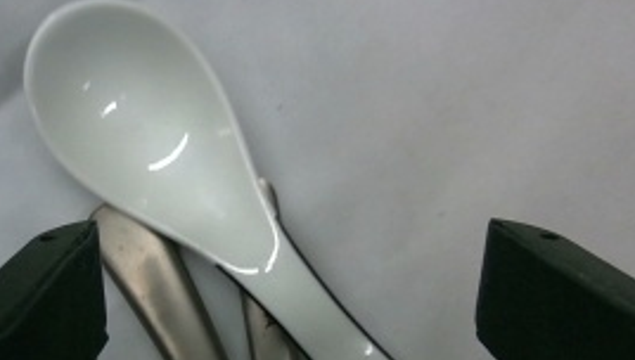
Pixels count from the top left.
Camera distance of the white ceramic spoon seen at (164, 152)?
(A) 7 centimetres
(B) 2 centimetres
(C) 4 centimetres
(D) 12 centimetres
(D) 12 centimetres

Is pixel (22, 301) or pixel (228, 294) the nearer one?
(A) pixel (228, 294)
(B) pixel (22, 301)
(B) pixel (22, 301)

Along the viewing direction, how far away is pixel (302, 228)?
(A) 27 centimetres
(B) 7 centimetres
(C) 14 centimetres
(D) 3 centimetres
(C) 14 centimetres

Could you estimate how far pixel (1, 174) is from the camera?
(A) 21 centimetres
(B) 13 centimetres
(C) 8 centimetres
(B) 13 centimetres

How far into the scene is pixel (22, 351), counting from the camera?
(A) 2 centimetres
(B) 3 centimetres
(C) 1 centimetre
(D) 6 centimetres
(D) 6 centimetres

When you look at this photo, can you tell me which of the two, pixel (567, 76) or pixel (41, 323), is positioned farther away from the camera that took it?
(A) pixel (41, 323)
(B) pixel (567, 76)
(B) pixel (567, 76)

